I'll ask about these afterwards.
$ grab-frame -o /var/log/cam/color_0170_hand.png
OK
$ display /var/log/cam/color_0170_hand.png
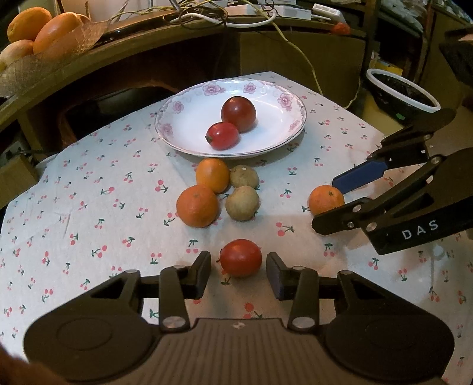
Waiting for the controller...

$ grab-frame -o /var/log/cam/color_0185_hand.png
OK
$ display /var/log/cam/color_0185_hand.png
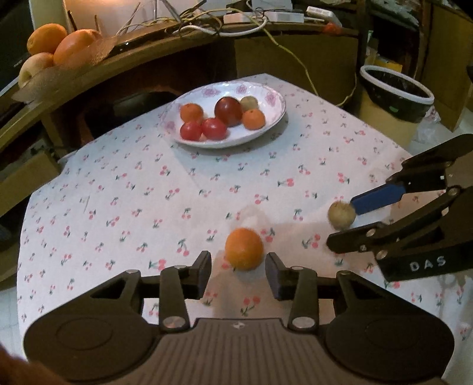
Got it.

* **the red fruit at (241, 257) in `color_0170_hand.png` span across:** 2.9 cm
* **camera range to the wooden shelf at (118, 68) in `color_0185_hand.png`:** 28.0 cm
